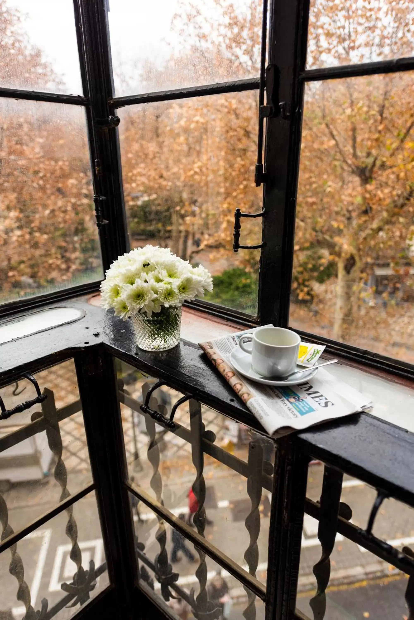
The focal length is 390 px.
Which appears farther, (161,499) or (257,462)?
(161,499)

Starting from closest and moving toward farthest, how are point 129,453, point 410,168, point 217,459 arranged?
point 410,168, point 217,459, point 129,453

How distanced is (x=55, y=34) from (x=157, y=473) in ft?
4.59

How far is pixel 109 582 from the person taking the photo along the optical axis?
56.3 inches

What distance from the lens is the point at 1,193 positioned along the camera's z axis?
3.88 ft

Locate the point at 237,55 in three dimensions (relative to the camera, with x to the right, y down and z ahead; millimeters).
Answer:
(77, -643, 996)

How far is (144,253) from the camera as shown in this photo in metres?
1.01

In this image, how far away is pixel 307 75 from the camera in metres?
0.88

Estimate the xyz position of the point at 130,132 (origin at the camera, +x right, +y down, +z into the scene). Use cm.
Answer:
(-25, -59, 130)

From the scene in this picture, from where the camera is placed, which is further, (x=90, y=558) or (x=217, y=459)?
(x=90, y=558)

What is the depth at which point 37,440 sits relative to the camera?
122cm

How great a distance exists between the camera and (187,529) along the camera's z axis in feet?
3.84

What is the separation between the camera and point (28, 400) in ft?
3.63

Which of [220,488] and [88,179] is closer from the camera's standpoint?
[220,488]

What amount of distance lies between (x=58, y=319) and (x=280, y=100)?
0.92m

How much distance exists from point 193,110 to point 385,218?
61 cm

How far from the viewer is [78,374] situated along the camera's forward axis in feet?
3.94

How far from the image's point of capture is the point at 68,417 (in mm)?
1247

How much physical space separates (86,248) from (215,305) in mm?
530

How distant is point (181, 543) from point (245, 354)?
2.42 ft

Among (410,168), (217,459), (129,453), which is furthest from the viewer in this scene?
(129,453)

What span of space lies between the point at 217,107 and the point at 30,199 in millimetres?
644

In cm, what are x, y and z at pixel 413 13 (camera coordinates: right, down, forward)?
(39, -56, 75)
